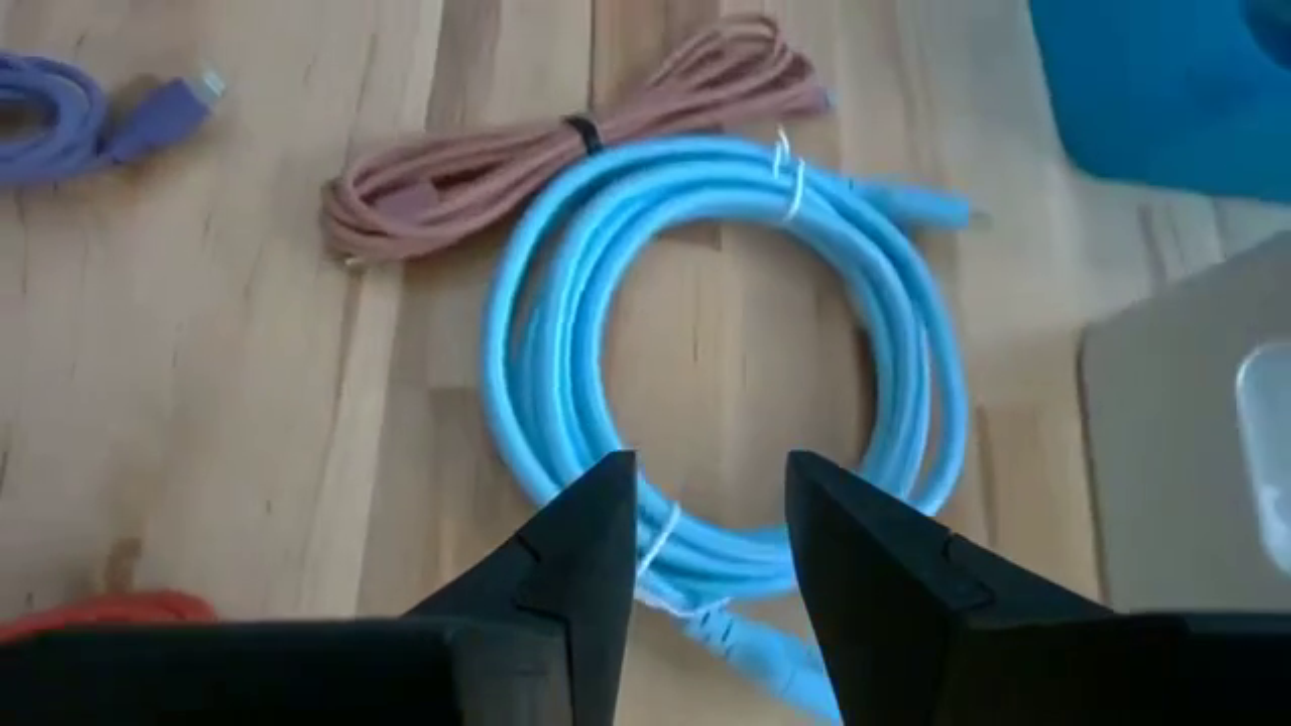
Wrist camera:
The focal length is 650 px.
1. Should someone behind the camera, looking the same way, grab the plug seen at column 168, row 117 with their left or right hand if they want to reach across their body? Format: JSON
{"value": "right"}
2. Hit the blue bin seen at column 1166, row 69 sideways toward the farthest side edge of the frame. Which way is that, left or right? Format: JSON
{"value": "left"}
